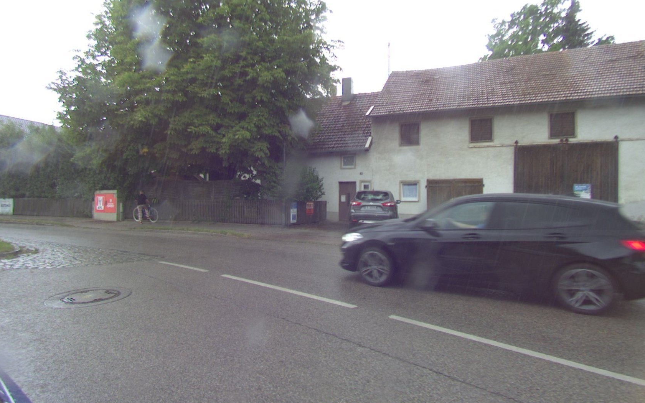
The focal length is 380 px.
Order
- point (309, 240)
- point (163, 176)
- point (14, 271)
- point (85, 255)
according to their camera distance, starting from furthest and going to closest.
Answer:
point (163, 176), point (309, 240), point (85, 255), point (14, 271)

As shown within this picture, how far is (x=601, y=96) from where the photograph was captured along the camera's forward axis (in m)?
15.0

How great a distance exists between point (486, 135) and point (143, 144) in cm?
1489

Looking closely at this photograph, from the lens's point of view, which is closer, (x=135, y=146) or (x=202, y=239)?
(x=202, y=239)

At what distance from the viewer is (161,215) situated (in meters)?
18.6

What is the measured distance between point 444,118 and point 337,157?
215 inches

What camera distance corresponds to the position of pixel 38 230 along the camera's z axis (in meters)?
15.9

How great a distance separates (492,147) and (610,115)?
435 cm

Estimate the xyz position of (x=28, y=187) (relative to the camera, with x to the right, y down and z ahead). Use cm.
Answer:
(-1795, -83, 2249)

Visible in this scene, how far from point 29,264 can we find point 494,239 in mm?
8815

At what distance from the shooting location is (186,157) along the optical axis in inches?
620

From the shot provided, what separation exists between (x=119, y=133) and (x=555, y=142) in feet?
59.3

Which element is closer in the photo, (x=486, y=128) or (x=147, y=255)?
(x=147, y=255)

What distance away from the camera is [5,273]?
689 centimetres

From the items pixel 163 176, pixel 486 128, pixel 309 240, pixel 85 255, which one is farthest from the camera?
pixel 163 176

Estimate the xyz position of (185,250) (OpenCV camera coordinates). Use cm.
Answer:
(-362, 126, 1000)

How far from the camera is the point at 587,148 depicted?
1594cm

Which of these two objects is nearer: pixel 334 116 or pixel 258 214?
pixel 258 214

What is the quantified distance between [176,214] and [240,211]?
152 inches

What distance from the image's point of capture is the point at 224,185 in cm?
1727

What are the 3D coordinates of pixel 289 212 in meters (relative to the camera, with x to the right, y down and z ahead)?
(-1.36, 0.43, 15.68)

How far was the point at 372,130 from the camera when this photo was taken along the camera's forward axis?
19.2 m

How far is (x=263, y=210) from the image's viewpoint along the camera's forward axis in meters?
16.2
